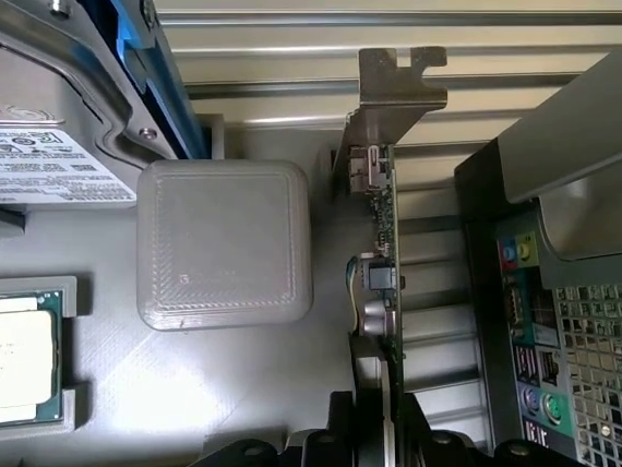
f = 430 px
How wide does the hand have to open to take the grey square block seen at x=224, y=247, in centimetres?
about 2.8 cm
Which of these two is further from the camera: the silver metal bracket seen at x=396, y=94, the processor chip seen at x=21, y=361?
the processor chip
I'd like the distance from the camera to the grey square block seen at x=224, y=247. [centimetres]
about 7.1 cm
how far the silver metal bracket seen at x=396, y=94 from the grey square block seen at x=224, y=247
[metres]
about 0.058 m
